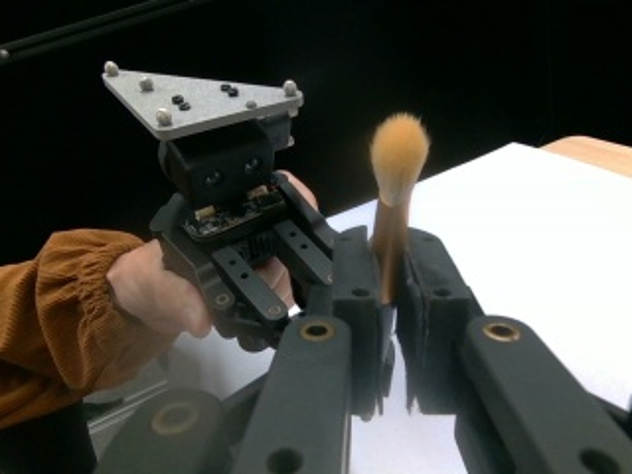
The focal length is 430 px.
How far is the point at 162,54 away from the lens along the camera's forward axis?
0.84 metres

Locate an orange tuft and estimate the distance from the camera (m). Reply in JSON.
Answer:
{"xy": [397, 143], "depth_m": 0.079}

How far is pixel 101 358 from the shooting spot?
11.33 inches

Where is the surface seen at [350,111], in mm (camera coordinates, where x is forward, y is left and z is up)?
(958, -79, 281)

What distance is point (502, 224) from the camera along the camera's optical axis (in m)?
0.43

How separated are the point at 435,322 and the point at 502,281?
31.3 centimetres

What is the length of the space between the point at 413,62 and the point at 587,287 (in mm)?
754

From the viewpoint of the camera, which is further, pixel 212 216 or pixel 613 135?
pixel 613 135

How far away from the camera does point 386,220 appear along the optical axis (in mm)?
89

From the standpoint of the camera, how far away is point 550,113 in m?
1.06

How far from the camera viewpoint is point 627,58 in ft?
3.31

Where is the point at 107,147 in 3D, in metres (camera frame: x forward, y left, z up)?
(0.890, 0.418, 0.181)

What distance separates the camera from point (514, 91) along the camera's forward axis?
1.02 m

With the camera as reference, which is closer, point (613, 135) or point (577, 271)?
point (577, 271)

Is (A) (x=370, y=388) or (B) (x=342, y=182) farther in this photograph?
(B) (x=342, y=182)

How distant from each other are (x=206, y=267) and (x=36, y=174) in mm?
881

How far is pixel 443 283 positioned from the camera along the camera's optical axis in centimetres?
7.9

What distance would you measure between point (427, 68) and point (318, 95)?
257 millimetres
